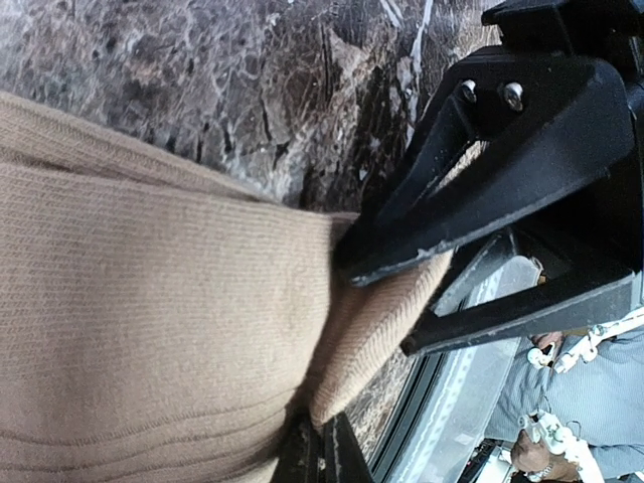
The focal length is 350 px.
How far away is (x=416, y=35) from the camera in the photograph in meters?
0.115

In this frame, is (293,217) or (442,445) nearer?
(293,217)

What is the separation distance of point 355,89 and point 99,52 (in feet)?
0.234

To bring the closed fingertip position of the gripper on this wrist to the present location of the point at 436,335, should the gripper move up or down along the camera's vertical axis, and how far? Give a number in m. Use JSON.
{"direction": "up", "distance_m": 0.025}

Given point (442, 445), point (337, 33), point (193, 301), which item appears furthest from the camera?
point (442, 445)

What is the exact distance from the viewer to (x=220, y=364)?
0.221ft

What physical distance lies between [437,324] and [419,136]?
0.055 m

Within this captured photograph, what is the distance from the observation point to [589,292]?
67 millimetres

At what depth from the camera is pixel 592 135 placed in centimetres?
4.9

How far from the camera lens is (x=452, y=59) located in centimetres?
14.2

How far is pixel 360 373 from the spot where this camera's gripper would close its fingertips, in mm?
21

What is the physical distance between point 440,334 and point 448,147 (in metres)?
0.054

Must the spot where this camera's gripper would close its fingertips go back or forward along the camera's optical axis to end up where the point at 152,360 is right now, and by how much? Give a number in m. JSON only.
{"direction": "back", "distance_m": 0.034}

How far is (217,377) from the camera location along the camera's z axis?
6.7 centimetres

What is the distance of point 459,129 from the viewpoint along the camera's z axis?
93 millimetres

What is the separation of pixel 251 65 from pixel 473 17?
0.169 meters

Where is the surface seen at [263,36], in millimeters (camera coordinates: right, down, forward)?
(-12, -47, 69)

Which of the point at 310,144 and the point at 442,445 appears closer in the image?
the point at 310,144

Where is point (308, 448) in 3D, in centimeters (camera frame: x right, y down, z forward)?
(-0.1, 4.6, 6.9)

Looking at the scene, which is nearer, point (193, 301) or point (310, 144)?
point (193, 301)

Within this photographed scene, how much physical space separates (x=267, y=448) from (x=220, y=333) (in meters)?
0.039

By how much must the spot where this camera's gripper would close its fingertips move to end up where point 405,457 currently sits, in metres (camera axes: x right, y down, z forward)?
(0.061, 0.095, 0.110)

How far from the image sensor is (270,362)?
0.253ft

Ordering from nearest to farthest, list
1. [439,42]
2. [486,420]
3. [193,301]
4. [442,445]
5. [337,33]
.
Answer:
[193,301]
[337,33]
[439,42]
[442,445]
[486,420]

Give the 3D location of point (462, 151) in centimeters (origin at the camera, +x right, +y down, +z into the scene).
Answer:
(4.5, -2.8, 9.6)

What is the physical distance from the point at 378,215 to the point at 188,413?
0.066 meters

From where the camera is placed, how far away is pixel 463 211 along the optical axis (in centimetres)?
6.6
